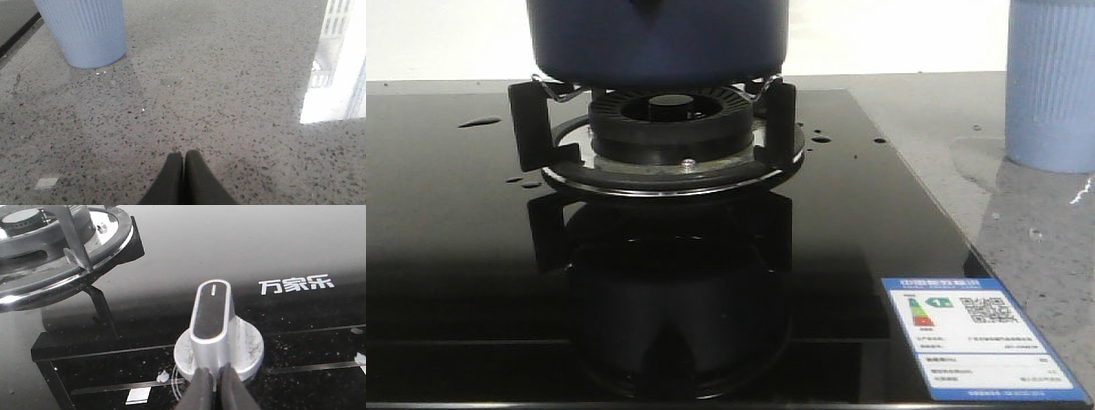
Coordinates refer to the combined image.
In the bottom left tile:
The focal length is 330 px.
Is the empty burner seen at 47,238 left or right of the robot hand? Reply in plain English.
With the gripper as reference, the empty burner seen at 47,238 sits to the left.

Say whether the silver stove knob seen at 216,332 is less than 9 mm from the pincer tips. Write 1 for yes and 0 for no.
0

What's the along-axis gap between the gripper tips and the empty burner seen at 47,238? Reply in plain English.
The along-axis distance from the fingertips to the empty burner seen at 47,238 works out to 0.187 m.

